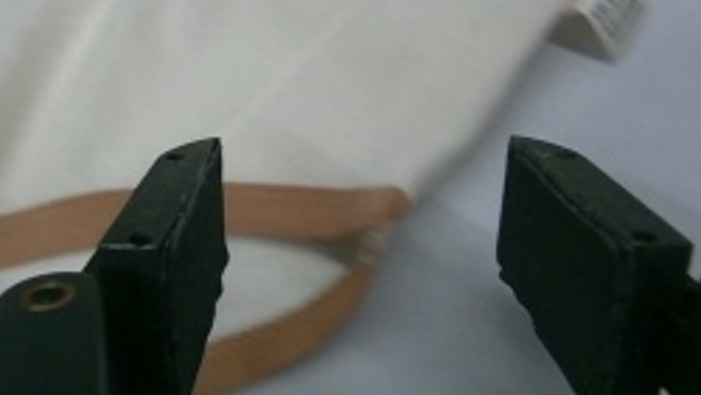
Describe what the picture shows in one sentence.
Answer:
Two black gripper jaws are held open over a blurry cream-coloured fabric item with brown trim and a small tag, lying on a pale bluish-grey surface.
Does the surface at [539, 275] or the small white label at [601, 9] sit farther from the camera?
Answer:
small white label at [601, 9]
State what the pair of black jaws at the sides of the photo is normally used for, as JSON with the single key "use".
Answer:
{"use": "gripping and holding objects"}
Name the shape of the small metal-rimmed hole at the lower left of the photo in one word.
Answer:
Round
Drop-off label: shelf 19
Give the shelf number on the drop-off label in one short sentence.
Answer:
The drop-off label says shelf 19.
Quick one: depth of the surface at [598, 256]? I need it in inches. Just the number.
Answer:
3
